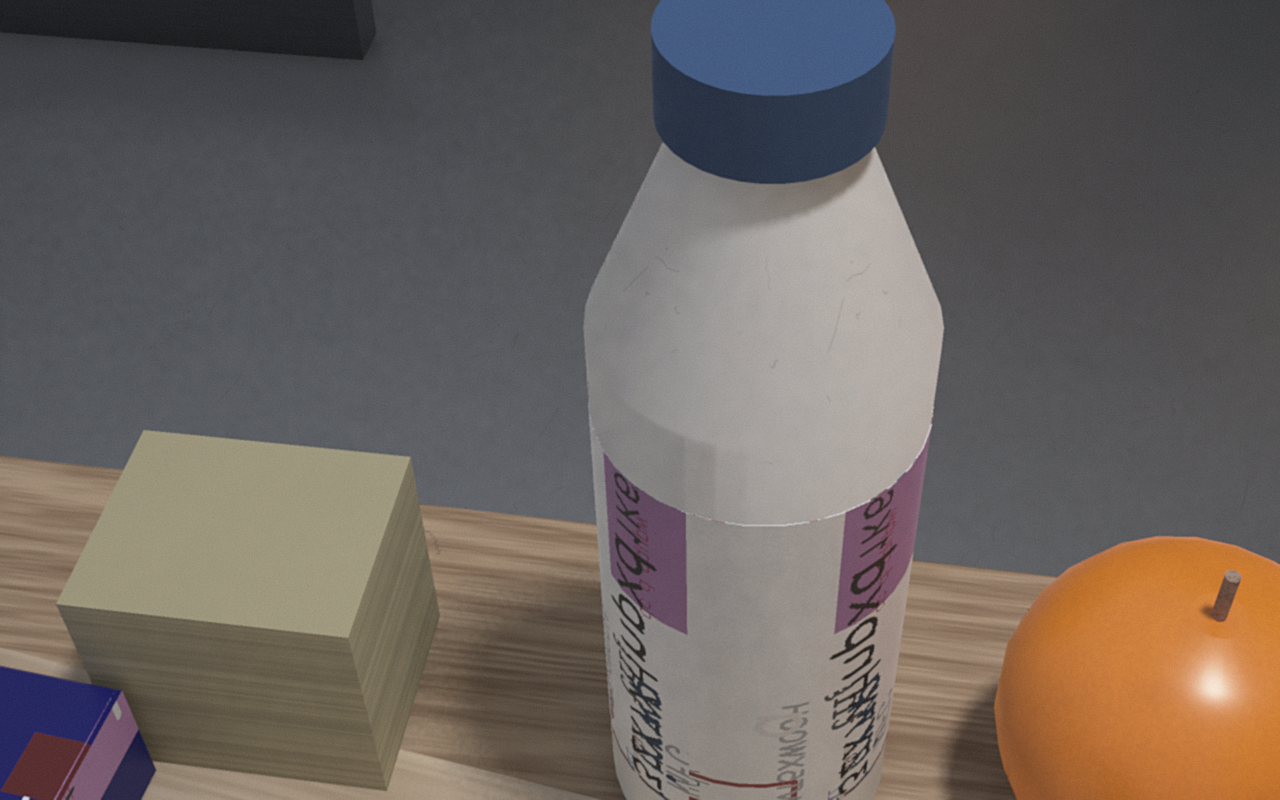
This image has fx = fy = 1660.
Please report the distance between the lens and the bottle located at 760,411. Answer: 8.6 inches
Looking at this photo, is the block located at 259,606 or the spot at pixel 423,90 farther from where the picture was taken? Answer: the spot at pixel 423,90
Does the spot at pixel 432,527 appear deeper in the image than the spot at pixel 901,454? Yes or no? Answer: yes
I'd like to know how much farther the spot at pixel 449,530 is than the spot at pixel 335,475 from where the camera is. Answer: 2.2 inches
